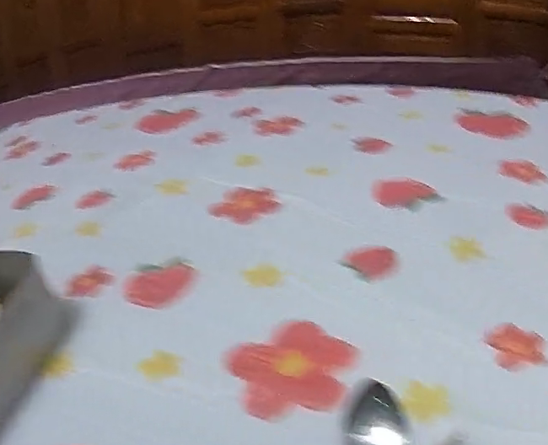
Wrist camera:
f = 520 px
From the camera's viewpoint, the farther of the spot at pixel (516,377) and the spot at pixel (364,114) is the spot at pixel (364,114).
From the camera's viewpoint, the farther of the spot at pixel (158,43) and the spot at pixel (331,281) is the spot at pixel (158,43).
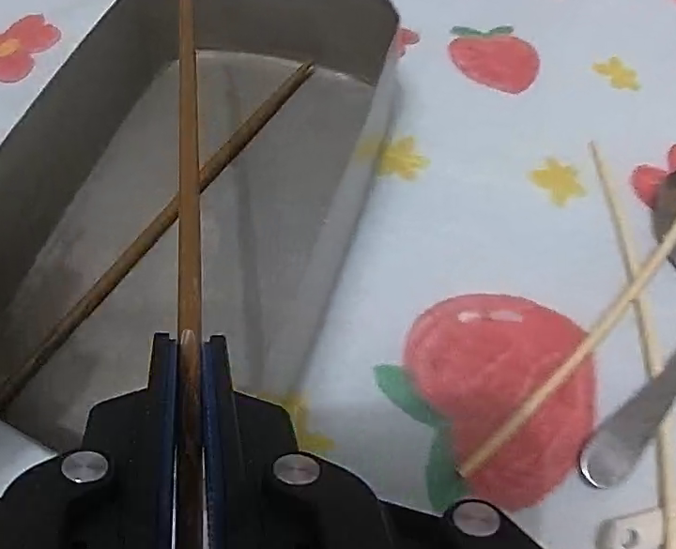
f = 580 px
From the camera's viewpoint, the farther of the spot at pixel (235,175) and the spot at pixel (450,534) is the spot at pixel (235,175).
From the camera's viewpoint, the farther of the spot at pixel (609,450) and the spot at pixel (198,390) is the spot at pixel (609,450).
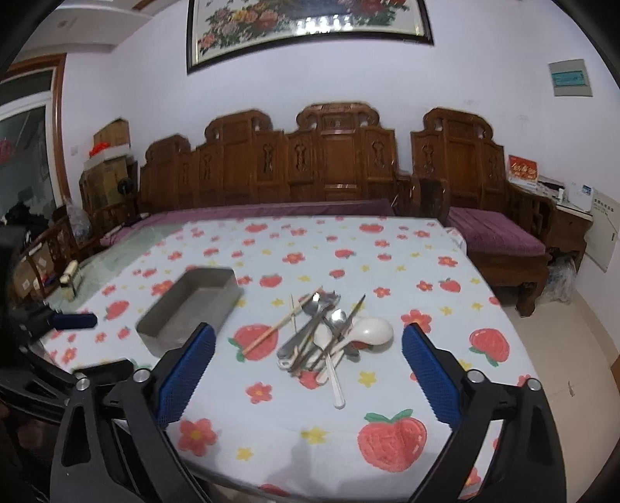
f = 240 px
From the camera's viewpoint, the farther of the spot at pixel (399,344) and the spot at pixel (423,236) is the spot at pixel (423,236).
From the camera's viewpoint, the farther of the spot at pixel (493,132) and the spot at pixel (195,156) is the spot at pixel (195,156).
